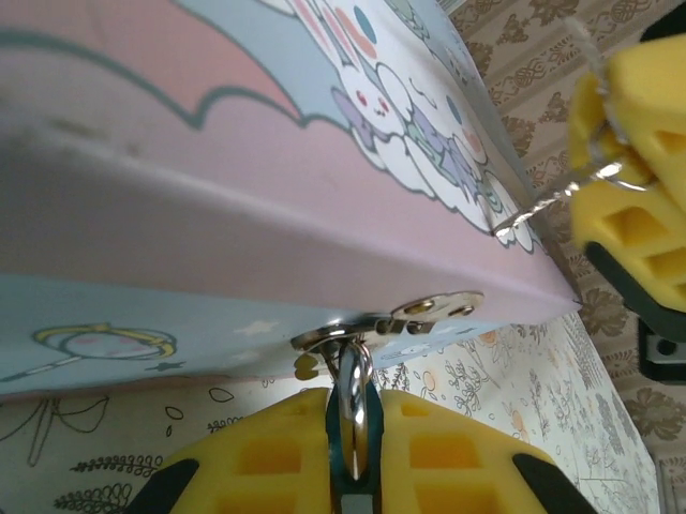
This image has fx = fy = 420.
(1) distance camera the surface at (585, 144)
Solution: Estimated at 8.2 cm.
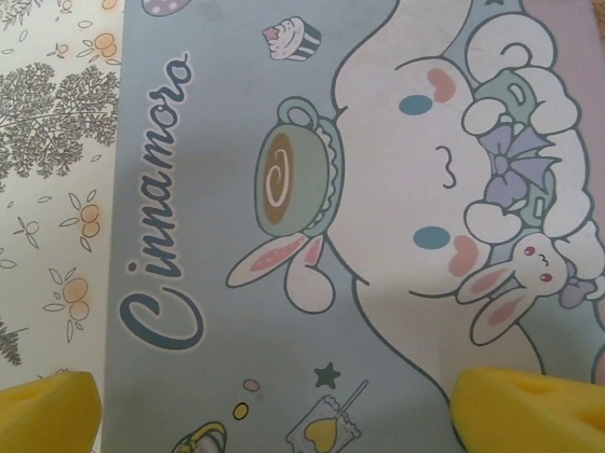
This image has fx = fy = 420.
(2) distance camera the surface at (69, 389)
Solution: Estimated at 8.2 cm.
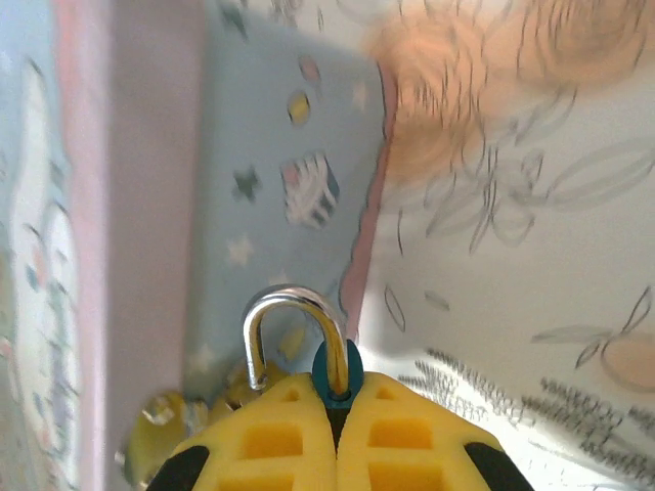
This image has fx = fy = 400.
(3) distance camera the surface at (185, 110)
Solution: Estimated at 6.5 cm.
